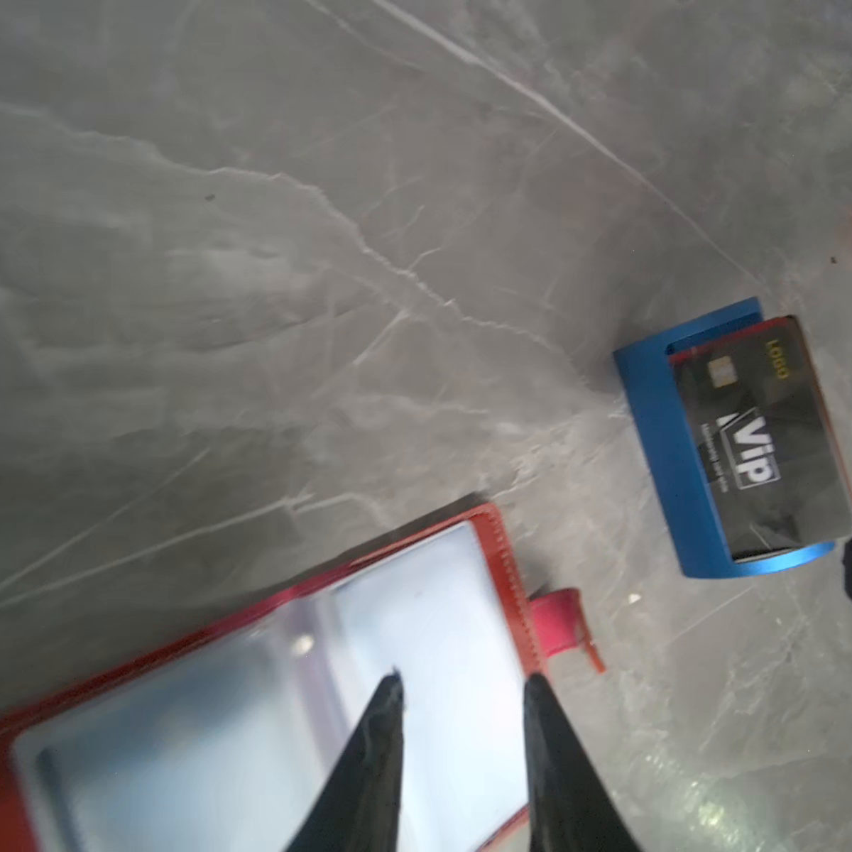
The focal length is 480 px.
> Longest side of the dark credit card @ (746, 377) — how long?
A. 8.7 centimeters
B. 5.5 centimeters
A
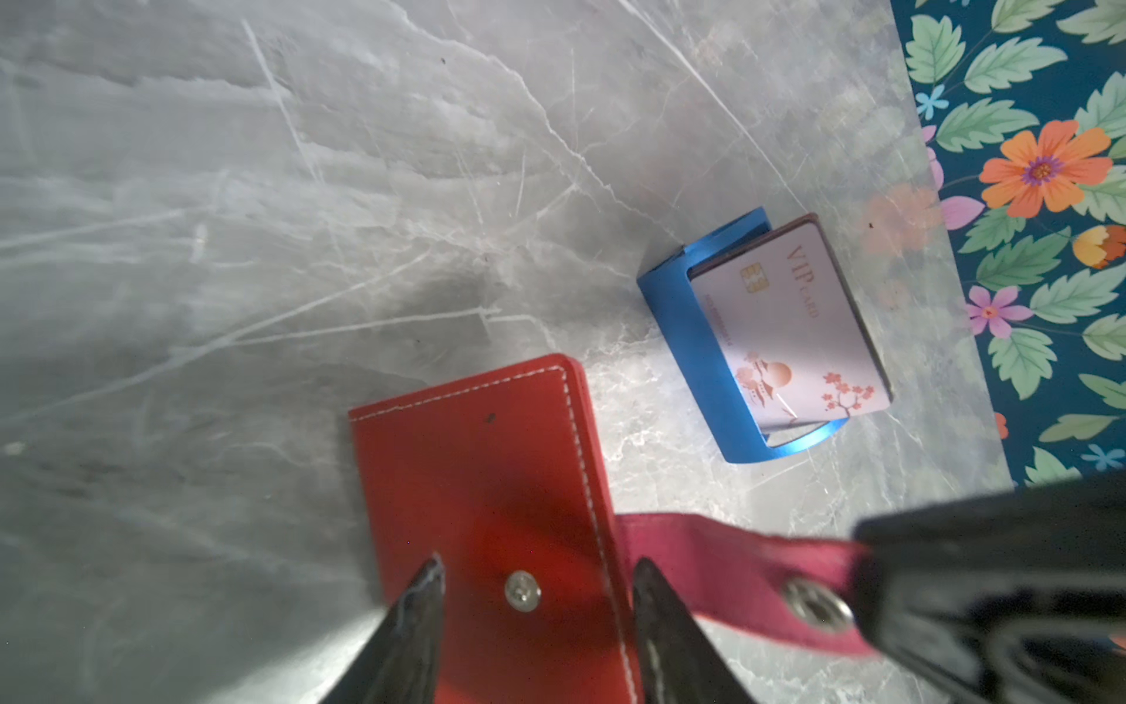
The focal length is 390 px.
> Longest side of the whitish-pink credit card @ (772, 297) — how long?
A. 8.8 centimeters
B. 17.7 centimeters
A
